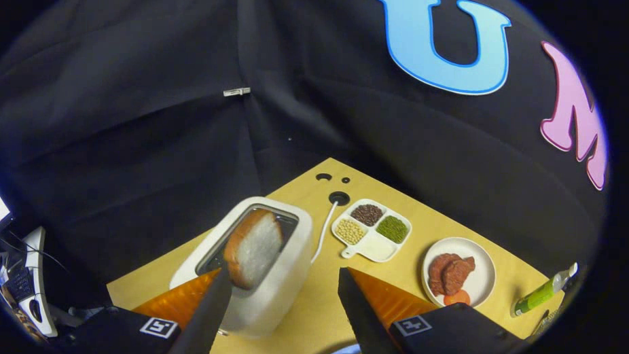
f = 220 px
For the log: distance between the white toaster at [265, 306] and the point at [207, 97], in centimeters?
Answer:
Looks like 75.3 cm.
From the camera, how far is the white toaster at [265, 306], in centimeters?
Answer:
I'd estimate 19.5 cm.
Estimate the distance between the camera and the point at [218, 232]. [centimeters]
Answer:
That's 27.6 cm.
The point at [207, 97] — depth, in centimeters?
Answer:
Depth: 67.4 cm.
